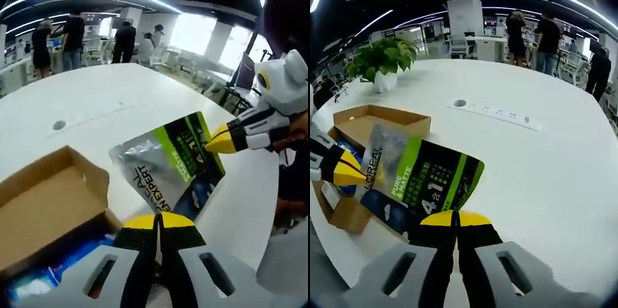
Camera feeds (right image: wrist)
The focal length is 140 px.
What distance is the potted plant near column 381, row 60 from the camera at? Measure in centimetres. 40.7 cm
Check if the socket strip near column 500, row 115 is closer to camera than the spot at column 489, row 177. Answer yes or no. no
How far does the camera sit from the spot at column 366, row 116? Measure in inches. 14.8 in
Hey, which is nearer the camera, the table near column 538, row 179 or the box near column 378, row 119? the table
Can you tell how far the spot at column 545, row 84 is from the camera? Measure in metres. 0.512 m
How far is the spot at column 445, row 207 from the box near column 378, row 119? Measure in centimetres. 39.1 cm
